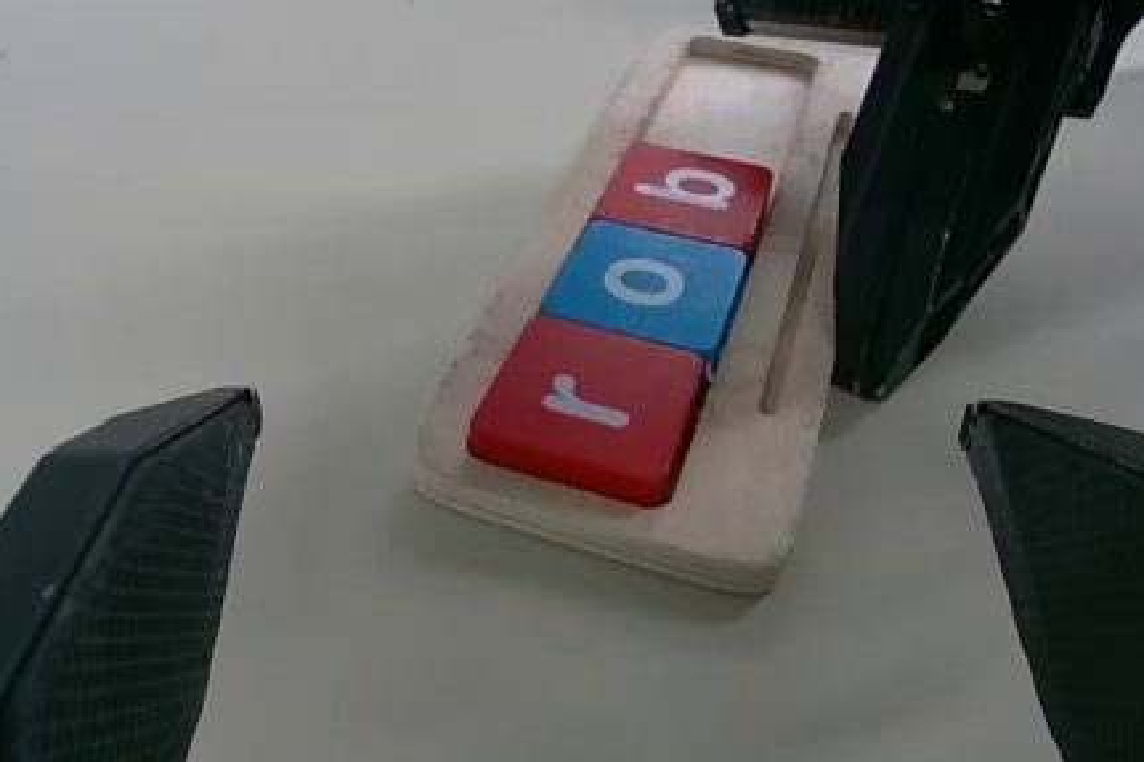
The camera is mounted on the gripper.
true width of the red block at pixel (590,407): 36mm
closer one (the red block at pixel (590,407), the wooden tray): the red block
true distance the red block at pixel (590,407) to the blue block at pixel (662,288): 36mm
